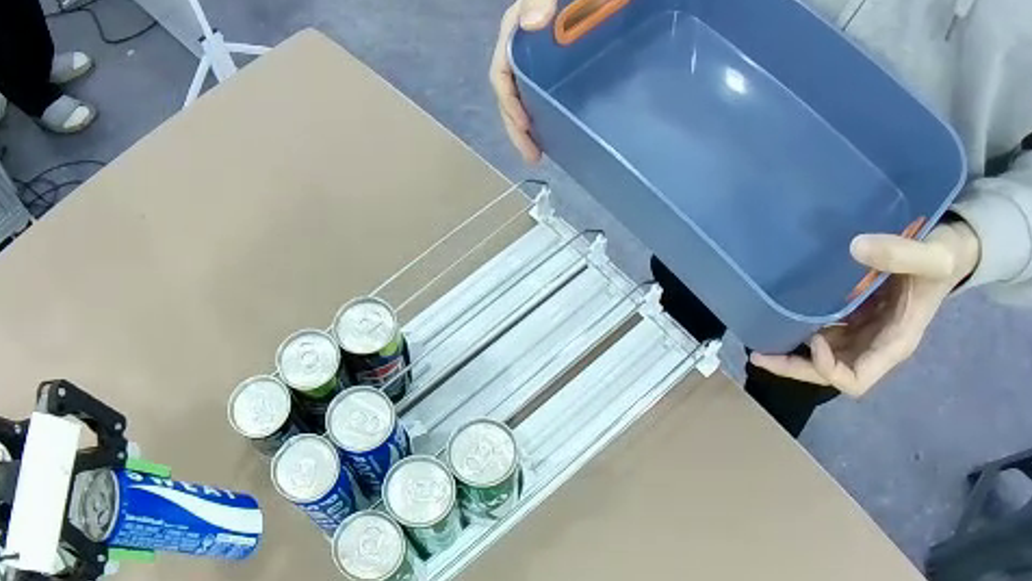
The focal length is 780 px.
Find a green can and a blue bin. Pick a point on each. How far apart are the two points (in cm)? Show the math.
Green can: at (486, 465), depth ≈ 54.7 cm
Blue bin: at (714, 111), depth ≈ 55.5 cm
Difference in the image plane ≈ 32.5 cm
Depth difference = 55.5 − 54.7 = 0.8 cm
Straight-line distance = √(difference in the image plane² + depth difference²) = √(32.5² + 0.8²) = 32.5 cm
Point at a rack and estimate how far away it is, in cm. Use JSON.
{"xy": [540, 339], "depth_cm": 72.5}
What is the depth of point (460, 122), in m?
1.94
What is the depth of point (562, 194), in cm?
186.4
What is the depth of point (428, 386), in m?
0.72
